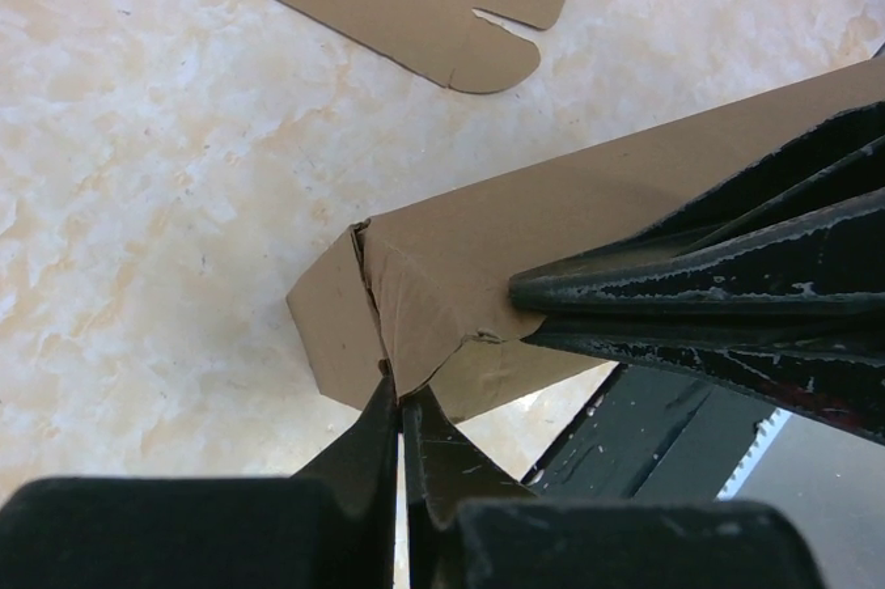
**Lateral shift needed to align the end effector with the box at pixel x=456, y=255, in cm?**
Around 1.2 cm right.

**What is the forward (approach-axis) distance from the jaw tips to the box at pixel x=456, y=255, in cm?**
Something like 1.7 cm.

